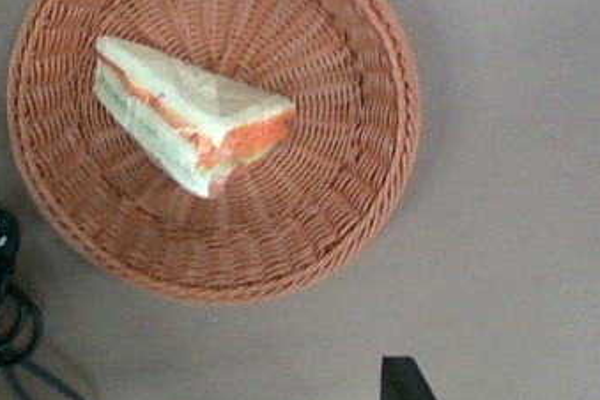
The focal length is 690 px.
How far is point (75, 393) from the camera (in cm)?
59.4
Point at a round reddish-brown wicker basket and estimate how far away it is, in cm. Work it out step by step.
Location: (241, 264)
Opposite edges: (7, 105), (422, 105)
Apparent span = 422 - 7 = 415 px
Real span: about 29.2 cm
Depth = focal length * real span / apparent span = 690 * 29.2 / 415 = 48.5 cm
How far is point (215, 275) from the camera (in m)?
0.519
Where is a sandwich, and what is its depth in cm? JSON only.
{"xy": [192, 108], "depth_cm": 44.9}
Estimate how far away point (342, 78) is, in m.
0.516
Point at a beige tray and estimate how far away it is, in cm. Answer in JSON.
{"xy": [215, 238], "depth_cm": 53.6}
